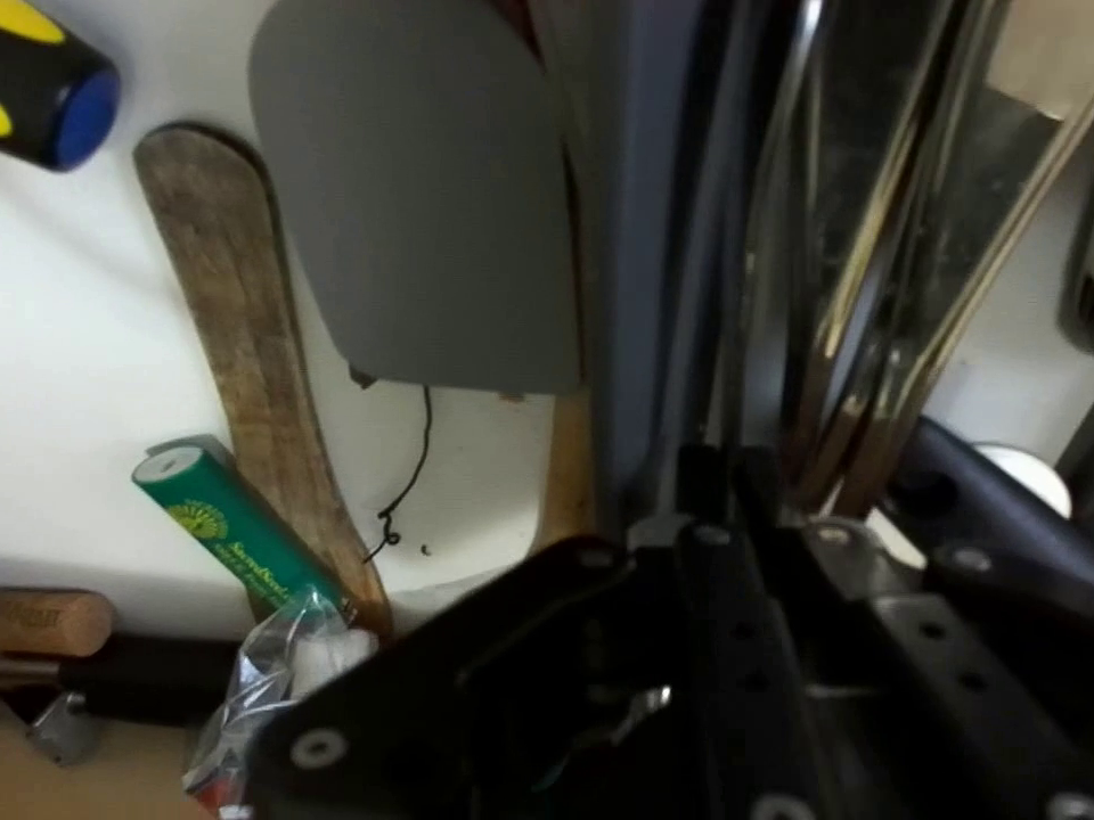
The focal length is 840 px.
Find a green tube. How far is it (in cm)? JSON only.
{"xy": [195, 488], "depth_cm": 22.4}
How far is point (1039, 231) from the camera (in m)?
0.150
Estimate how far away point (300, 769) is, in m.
0.081
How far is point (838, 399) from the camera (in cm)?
15.8
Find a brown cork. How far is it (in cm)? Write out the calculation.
Pixel: (18, 618)
Opposite edges: (38, 653), (40, 591)
Span in the image = sqrt((40 - 38)^2 + (653 - 591)^2) = 62 px
True span: about 2.1 cm
Distance from the camera = focal length * true span / span in the image = 840 * 2.1 / 62 = 28.5 cm
